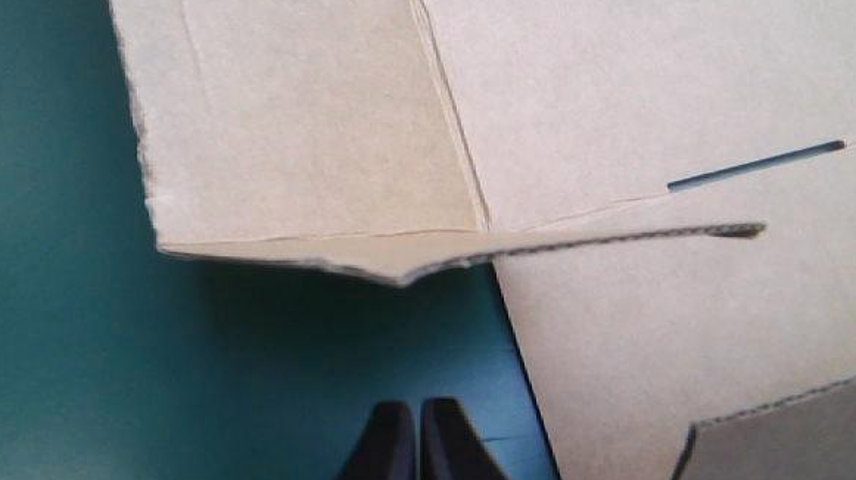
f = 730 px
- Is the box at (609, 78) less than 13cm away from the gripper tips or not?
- No
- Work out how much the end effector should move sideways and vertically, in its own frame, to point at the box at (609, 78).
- Right: 6.3cm; up: 4.4cm
